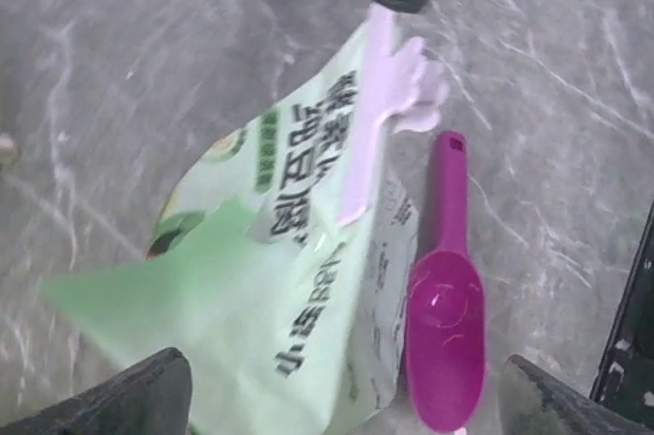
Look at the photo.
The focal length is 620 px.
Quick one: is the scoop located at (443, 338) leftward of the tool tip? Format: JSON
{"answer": false}
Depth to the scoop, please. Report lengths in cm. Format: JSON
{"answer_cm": 40.4}
